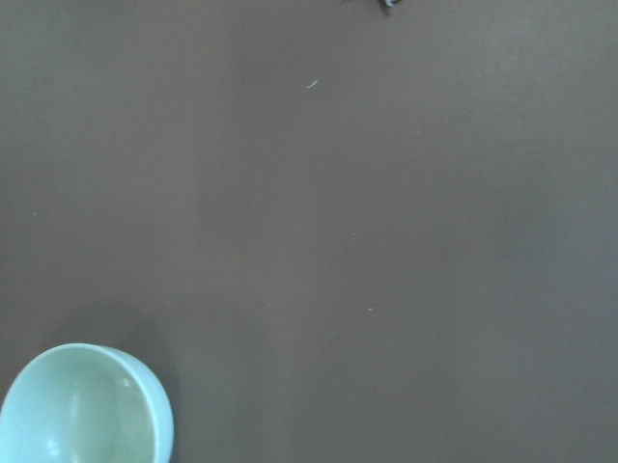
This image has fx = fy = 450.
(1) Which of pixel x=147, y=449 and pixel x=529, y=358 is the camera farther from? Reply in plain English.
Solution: Pixel x=147, y=449 lies farther out.
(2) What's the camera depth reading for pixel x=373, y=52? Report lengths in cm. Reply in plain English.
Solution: I'd estimate 34.9 centimeters.
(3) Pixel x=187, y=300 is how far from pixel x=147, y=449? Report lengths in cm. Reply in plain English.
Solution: The distance is about 11.8 centimeters.
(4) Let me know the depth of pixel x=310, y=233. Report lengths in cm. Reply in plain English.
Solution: Approximately 34.2 centimeters.
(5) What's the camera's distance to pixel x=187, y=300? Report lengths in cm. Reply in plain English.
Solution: 36.1 centimeters from the camera.
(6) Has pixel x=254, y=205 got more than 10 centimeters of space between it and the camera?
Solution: Yes
